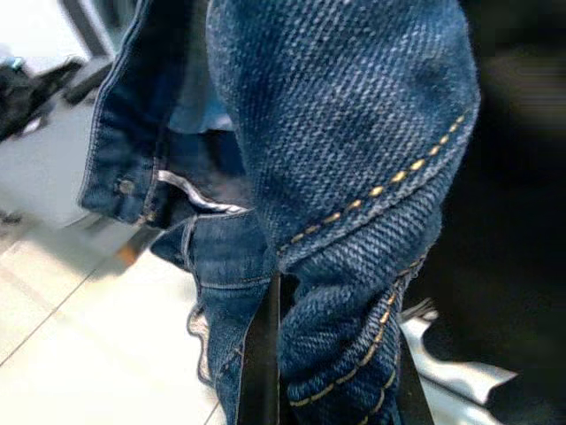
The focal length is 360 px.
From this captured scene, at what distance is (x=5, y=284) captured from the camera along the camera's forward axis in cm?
105.7

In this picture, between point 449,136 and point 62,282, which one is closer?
point 449,136

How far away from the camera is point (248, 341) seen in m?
0.072

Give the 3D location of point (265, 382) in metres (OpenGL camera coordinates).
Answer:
(-0.003, -0.030, -0.061)

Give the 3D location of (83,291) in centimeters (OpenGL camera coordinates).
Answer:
(-56.0, -23.8, -100.1)

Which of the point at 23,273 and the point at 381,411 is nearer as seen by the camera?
the point at 381,411

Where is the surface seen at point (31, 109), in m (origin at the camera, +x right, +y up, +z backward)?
(-0.621, 0.242, -0.881)

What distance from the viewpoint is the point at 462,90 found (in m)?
0.060

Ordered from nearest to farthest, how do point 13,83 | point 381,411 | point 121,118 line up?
1. point 381,411
2. point 121,118
3. point 13,83

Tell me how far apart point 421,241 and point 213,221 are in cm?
10.9

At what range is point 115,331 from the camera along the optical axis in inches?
36.15

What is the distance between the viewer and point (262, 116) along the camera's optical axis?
0.062 meters

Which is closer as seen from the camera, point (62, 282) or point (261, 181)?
point (261, 181)

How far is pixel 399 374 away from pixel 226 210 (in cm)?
11.8

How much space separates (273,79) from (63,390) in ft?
3.448

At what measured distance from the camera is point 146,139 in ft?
0.559

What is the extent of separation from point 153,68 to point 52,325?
41.19 inches

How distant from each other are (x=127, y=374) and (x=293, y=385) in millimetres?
945

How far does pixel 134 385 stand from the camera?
831mm

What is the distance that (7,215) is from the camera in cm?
103.2

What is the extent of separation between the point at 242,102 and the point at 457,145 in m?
0.038

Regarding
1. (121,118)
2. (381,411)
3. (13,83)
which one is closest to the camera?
(381,411)

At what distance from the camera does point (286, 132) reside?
6.1 cm
